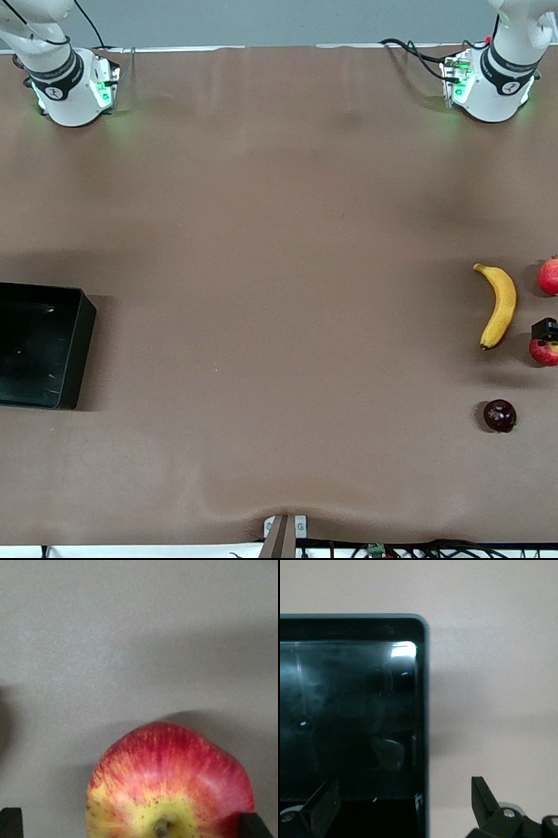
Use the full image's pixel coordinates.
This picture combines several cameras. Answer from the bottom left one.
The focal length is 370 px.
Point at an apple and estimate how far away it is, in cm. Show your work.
Pixel: (168, 810)
Endpoints: (89, 786), (237, 835)
Size in pixels = √((237 − 89)² + (835 − 786)²) = 156 px
Actual size ≈ 6.4 cm
Distance from the camera = focal length × actual size ÷ size in pixels = 370 × 6.4 ÷ 156 = 15.2 cm
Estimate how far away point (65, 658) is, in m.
0.207
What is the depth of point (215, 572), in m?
0.195
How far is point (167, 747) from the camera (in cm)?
15.1
